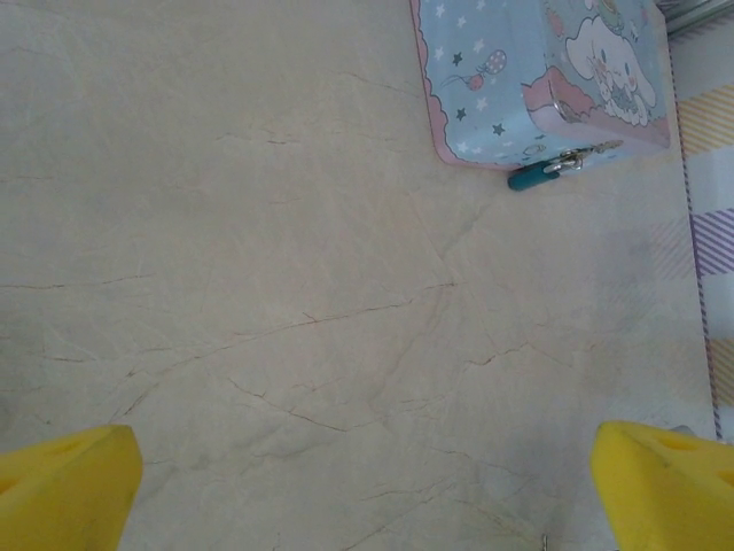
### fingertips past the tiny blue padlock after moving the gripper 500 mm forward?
yes

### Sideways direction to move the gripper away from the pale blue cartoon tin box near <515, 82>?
left

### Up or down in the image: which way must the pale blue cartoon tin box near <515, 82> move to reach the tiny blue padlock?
down

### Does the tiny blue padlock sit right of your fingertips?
yes

